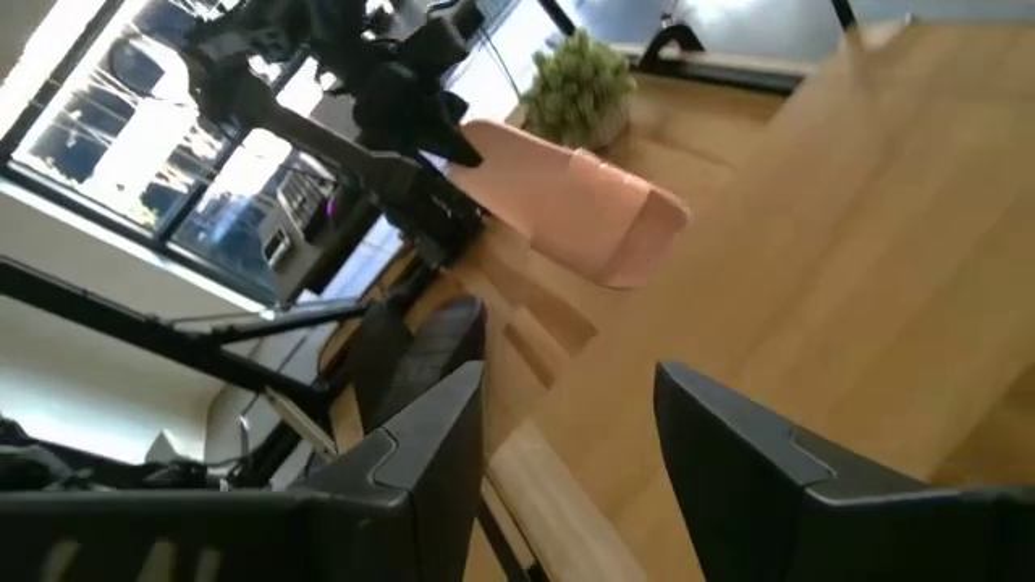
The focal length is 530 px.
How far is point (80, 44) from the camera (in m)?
2.833
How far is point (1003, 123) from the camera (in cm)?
26.1
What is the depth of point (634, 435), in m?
0.312
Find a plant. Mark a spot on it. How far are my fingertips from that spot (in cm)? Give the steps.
Where the fingertips would meet: at (578, 380), depth ~ 10.9 cm
Plant: at (576, 97), depth ~ 64.0 cm
Ahead = object depth - fingertip depth = 64.0 - 10.9 = 53.1 cm
Right of the fingertips ~ 5.0 cm
Down from the fingertips ~ -25.5 cm
Straight-line distance = sqrt(ahead**2 + right**2 + down**2) = sqrt(53.1**2 + 5.0**2 + (-25.5)**2) = 59.1 cm
